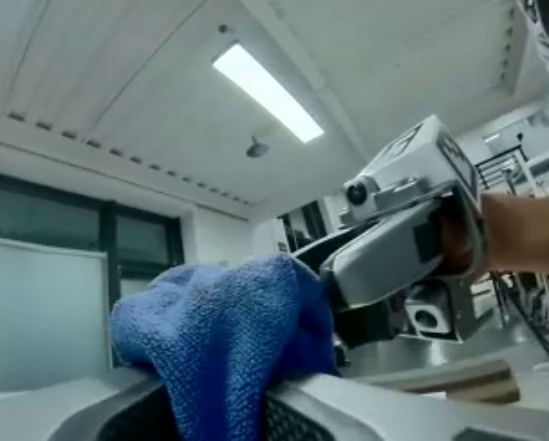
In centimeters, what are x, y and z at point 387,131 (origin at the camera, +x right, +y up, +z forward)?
(137.2, 105.2, 321.6)

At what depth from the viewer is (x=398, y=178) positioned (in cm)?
20.4

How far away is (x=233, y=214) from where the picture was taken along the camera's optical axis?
3940 millimetres

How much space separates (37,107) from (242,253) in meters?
3.05

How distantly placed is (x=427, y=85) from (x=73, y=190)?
3721 mm

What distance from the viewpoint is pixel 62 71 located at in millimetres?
1387

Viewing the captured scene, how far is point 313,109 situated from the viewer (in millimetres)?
2578

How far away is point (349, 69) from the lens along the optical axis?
2.19 metres

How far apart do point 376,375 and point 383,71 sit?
3282 millimetres

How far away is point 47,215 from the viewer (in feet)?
6.69

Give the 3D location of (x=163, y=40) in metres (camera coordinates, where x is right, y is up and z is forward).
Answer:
(-0.674, 1.201, 1.505)

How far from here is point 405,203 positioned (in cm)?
18.4

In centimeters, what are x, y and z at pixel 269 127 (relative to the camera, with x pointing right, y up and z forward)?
(-2.4, 92.7, 267.8)

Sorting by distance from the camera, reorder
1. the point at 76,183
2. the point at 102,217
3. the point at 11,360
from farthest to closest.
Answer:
the point at 102,217, the point at 76,183, the point at 11,360

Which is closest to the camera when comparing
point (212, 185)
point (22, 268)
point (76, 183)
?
point (22, 268)

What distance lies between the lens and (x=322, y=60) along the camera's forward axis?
6.718 feet

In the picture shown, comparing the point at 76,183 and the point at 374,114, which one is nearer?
the point at 76,183

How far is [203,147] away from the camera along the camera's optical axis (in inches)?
106.48

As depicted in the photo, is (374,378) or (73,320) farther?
(374,378)

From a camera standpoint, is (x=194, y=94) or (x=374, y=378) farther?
(x=374, y=378)

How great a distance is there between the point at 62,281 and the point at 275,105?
232.4 centimetres

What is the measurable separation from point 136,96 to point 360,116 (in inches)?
87.24

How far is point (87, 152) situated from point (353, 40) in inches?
97.21
